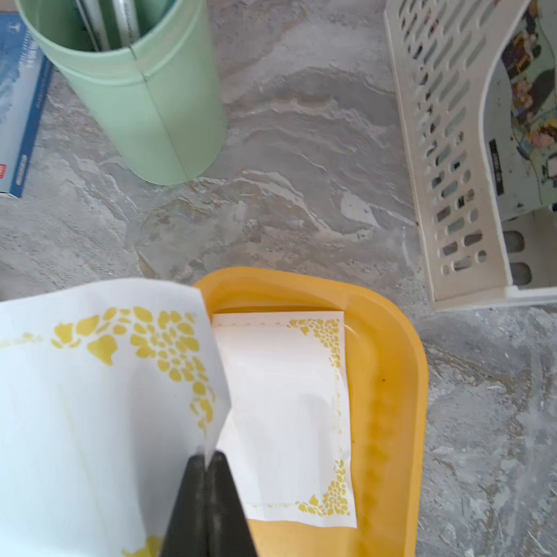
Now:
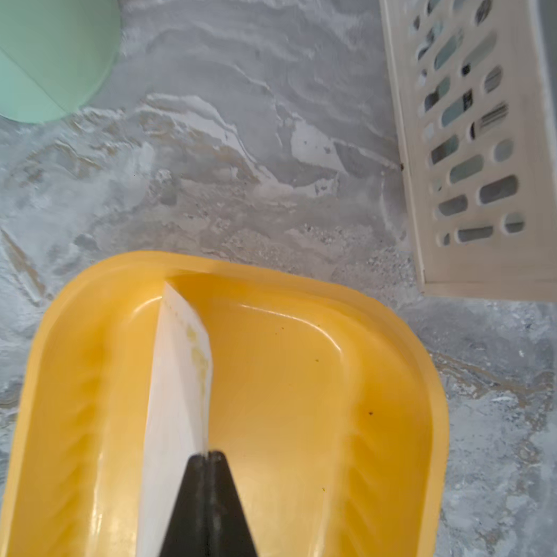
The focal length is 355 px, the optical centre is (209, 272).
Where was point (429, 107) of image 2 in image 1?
[434, 186]
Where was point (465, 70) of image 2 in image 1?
[454, 167]
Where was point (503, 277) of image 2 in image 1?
[477, 289]
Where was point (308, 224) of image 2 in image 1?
[352, 259]
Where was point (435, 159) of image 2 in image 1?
[439, 219]
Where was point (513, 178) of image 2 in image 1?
[480, 232]
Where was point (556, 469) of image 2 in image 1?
[536, 441]
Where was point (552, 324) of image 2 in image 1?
[528, 335]
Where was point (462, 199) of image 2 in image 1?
[454, 244]
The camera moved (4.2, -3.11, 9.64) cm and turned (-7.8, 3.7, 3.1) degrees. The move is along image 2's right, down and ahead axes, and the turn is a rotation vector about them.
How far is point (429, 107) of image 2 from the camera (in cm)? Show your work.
Match in image 1: (434, 186)
Lens distortion: small, but non-square pixels can throw off triangulation
Estimated depth ~ 17.4 cm
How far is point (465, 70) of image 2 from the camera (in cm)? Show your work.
Match in image 1: (454, 167)
Lens distortion: small, but non-square pixels can throw off triangulation
Estimated depth ~ 14.9 cm
